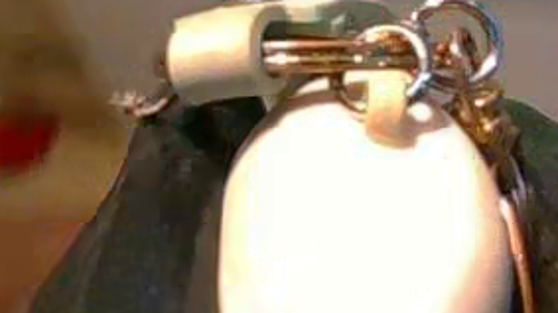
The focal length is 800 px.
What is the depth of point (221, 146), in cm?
7.5
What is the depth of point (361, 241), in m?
0.067
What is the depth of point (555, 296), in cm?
6.4
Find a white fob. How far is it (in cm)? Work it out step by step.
Location: (367, 272)
Endpoints: (221, 311), (509, 311)
Apparent size = 509 − 221 = 288 px
Physical size ≈ 2.4 cm
Depth = focal length × physical size ÷ apparent size = 800 × 2.4 ÷ 288 = 6.7 cm
